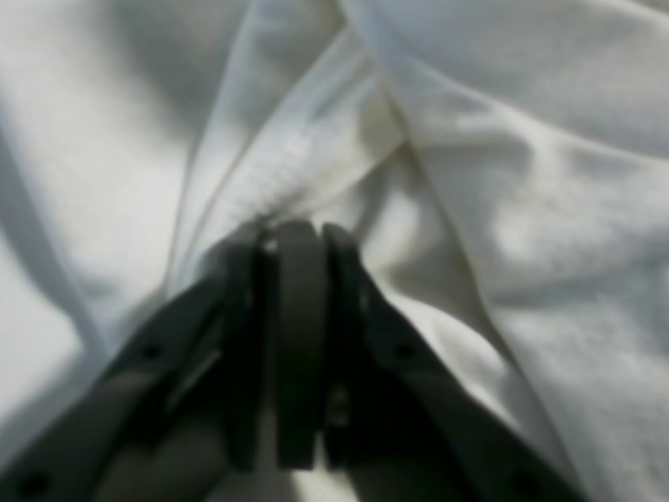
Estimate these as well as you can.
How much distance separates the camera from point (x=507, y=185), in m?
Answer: Approximately 0.141 m
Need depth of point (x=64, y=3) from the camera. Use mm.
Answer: Approximately 110 mm
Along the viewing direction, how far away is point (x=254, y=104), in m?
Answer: Approximately 0.125 m
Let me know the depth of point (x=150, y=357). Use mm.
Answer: Approximately 80 mm
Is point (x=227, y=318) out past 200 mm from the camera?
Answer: No
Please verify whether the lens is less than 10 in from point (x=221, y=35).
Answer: Yes
